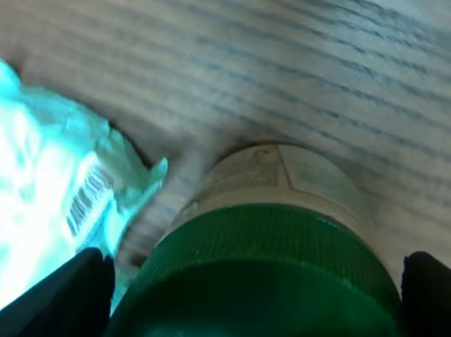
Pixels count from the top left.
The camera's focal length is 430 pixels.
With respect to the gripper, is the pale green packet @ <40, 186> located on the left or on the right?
Left

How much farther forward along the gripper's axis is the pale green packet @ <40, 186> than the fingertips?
0.050 m

